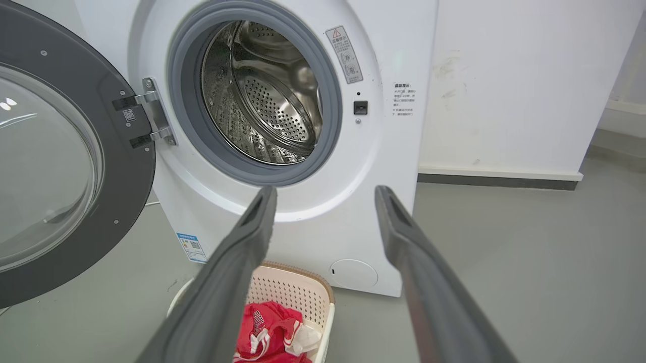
Question: What's the z-distance of pixel (64, 64) from the camera? Tell me briefly.
Answer: Looks like 0.369 m.

Question: Pixel (575, 167) or pixel (538, 350): which one is nearer the camera? Tell me briefly.
Answer: Pixel (538, 350) is nearer.

Question: In three-dimensional space, how far apart are pixel (256, 321) and pixel (331, 111)? Tell me briefly.
Answer: Around 0.474 m.

Question: How far is pixel (64, 126) to pixel (64, 64)? Tell me briefly.
Answer: They're about 0.096 m apart.

Question: What depth would a depth sensor at the camera report for pixel (484, 346)? Tell me briefly.
Answer: The camera is 0.053 m from pixel (484, 346).

Question: Depth to pixel (256, 321), please. Tell me briefly.
Answer: Approximately 0.542 m.

